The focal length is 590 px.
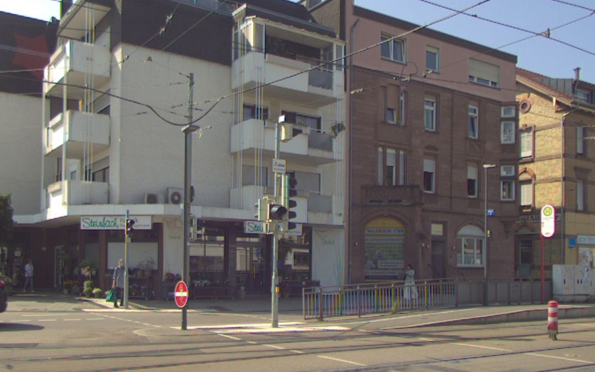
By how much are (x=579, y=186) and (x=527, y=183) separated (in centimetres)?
351

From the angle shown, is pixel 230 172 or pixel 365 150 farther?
pixel 365 150

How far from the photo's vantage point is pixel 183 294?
1330cm

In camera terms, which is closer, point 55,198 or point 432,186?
point 55,198

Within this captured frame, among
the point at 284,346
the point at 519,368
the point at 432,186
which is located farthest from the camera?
the point at 432,186

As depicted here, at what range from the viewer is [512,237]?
4542cm

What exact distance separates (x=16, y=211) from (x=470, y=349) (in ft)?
85.6

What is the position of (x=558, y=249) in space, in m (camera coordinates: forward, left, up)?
(42.67, -17.86, -4.30)

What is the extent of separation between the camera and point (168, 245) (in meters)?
24.2

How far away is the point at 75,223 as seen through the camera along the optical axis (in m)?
26.8

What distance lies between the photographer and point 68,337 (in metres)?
11.0

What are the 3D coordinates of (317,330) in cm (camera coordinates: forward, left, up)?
(1319, -45, -316)

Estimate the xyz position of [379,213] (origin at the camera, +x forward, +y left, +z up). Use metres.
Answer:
(31.42, -4.19, -1.41)

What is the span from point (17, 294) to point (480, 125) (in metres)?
30.4

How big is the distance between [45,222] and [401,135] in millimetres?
19818

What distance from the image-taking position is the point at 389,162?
33197mm

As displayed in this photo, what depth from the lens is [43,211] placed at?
25127mm

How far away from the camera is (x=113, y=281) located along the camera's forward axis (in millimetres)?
20848

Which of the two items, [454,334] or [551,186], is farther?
[551,186]

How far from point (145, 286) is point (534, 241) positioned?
101 feet

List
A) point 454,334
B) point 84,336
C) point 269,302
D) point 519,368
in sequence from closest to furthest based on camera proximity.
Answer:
point 519,368 < point 84,336 < point 454,334 < point 269,302

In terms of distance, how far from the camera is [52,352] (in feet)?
30.5

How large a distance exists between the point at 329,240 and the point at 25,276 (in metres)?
17.8
